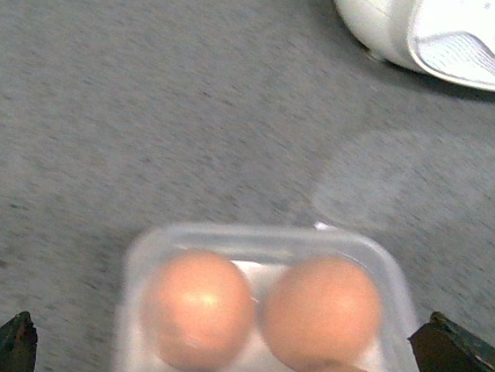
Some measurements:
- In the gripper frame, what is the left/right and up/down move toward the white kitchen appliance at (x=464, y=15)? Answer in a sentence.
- For the TCP to aim directly at the white kitchen appliance at (x=464, y=15), the required in-plane correction is 15.8 cm right and 4.5 cm up.
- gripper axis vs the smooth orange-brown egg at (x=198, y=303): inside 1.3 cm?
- No
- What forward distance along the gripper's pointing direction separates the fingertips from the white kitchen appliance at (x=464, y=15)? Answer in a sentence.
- Along the gripper's pointing direction, the white kitchen appliance at (x=464, y=15) lies ahead of the fingertips by 22.1 cm.
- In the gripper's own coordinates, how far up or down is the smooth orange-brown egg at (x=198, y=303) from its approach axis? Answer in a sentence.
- The up/down offset of the smooth orange-brown egg at (x=198, y=303) from the tool axis, in the tool frame, is 2.3 cm down.
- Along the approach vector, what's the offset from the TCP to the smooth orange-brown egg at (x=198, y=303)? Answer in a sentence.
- In the pointing direction, the distance still to close between the jaws and the smooth orange-brown egg at (x=198, y=303) is 3.8 cm.
